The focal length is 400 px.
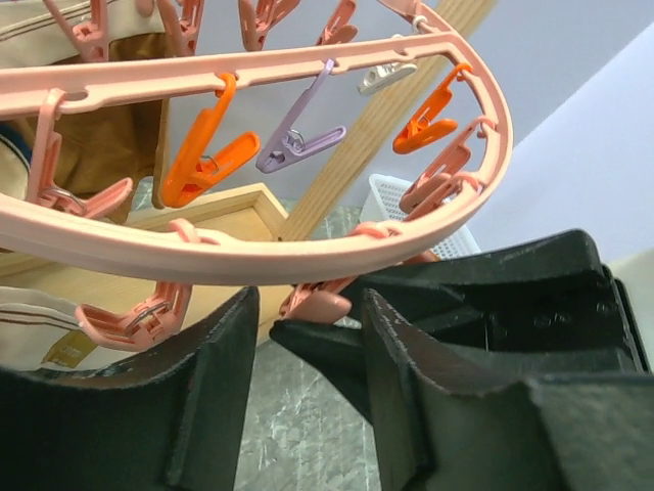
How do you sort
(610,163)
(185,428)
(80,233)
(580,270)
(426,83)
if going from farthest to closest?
(610,163)
(426,83)
(580,270)
(80,233)
(185,428)

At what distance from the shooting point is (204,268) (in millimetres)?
110

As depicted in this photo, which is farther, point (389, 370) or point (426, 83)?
point (426, 83)

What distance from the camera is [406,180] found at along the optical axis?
0.902 metres

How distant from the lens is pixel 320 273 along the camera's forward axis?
0.127m

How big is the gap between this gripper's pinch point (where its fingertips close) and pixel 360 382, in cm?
4.7

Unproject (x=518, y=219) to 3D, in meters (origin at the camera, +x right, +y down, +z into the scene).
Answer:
(0.447, -0.067, 0.922)

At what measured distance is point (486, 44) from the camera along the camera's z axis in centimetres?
64.6

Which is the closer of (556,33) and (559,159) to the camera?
(556,33)

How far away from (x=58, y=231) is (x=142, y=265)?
0.020 m

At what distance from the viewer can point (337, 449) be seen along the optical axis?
54.6 centimetres

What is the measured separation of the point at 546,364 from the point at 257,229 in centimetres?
61.1

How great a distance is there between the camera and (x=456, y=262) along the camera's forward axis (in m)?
0.168

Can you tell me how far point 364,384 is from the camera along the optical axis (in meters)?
0.167

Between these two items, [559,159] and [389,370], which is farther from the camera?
[559,159]

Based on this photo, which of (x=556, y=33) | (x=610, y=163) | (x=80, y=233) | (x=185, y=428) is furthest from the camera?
(x=610, y=163)

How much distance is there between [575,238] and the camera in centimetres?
15.3

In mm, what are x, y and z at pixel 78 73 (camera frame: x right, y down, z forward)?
(-75, -53, 119)

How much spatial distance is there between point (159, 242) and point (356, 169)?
0.471 m

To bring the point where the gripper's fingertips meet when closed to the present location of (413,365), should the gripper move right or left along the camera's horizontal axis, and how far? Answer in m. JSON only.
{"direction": "right", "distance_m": 0.023}

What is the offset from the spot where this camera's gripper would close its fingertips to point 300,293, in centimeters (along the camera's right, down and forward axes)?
(-0.4, 0.1, 1.6)

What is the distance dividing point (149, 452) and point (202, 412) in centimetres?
2.0

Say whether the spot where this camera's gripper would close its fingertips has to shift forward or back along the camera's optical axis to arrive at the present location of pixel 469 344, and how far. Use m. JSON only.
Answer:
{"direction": "forward", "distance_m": 0.031}

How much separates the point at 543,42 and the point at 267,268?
30.55 inches

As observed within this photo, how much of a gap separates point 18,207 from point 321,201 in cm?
52.4

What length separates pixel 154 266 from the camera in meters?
0.104

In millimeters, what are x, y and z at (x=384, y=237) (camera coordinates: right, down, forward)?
(20, -3, 135)
